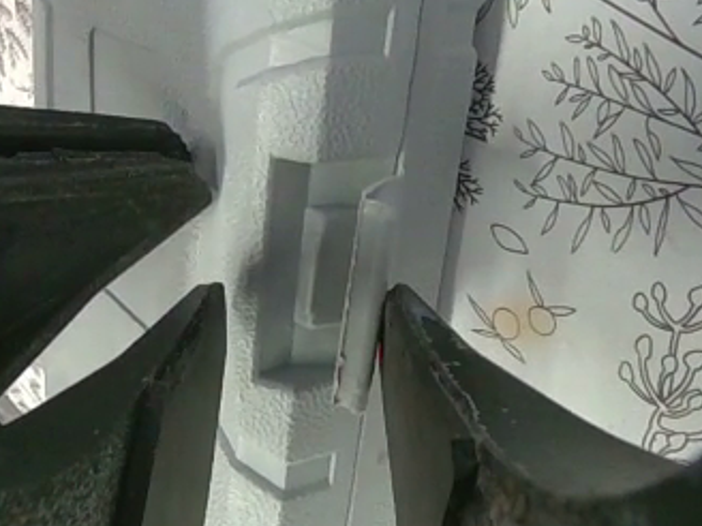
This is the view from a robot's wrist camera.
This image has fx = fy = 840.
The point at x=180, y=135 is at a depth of 15.7cm.
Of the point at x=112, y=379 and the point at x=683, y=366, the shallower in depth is the point at x=112, y=379.
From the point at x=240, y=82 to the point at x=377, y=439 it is 7.9cm.
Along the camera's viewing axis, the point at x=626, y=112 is 14.1cm out.
